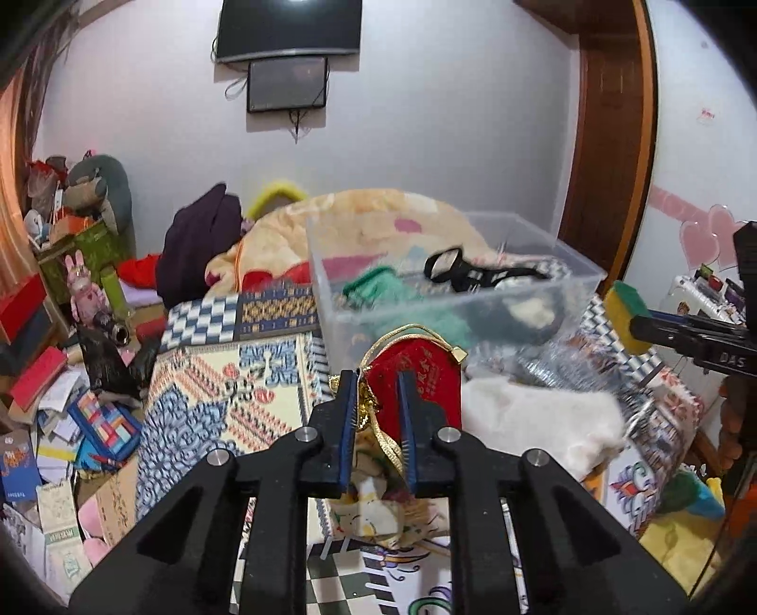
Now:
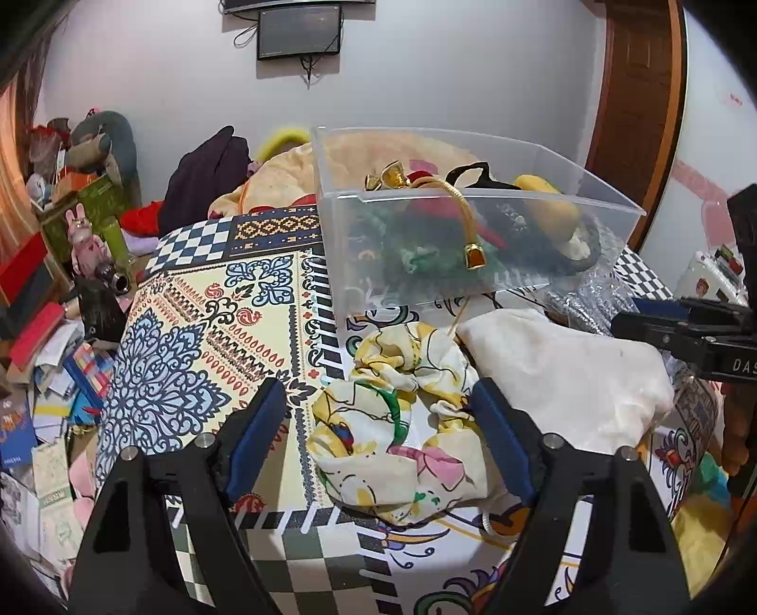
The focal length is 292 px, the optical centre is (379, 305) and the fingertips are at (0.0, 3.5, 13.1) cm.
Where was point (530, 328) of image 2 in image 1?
[497, 393]
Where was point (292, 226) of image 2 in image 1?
[292, 310]
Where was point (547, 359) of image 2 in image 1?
[510, 417]
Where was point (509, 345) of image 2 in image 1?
[480, 409]
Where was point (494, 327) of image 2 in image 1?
[468, 396]
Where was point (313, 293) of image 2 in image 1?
[316, 375]
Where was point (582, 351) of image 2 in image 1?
[541, 407]
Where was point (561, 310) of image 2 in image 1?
[526, 374]
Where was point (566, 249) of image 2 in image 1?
[531, 320]
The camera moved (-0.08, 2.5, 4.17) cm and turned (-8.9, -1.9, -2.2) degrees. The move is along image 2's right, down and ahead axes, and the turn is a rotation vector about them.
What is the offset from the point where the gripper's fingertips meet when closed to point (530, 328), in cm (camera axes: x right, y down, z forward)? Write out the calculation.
Same point in image 1: (497, 393)
Lens distortion: too large to triangulate
Estimated depth: about 13.2 cm
Right of the camera: about 7.6 cm
Down from the camera: about 1.1 cm
From the fingertips = (right, down, depth) - fingertips = (7.6, 1.1, 13.2) - (0.0, 3.5, 13.1) = (7.6, -2.4, 0.1) cm
Between the fingers? no
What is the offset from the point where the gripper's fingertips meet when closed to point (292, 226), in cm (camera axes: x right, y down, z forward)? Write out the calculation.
Same point in image 1: (292, 310)
Lens distortion: too large to triangulate
Estimated depth: about 23.8 cm
Right of the camera: about -7.5 cm
Down from the camera: about -6.8 cm
From the fingertips = (right, down, depth) - fingertips = (-7.5, -6.8, 23.8) - (0.0, 3.5, 13.1) = (-7.5, -10.3, 10.7) cm
Between the fingers? no
